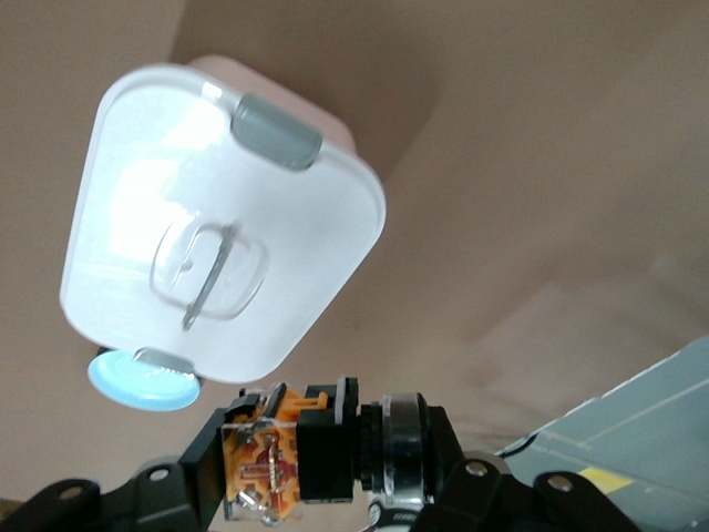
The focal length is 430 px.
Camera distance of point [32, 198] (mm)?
524 mm

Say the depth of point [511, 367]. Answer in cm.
77.2 cm

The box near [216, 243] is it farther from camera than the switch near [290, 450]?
Yes

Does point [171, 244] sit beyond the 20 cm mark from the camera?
Yes

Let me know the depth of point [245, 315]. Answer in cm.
44.7 cm

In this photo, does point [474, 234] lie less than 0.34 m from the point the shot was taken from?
No

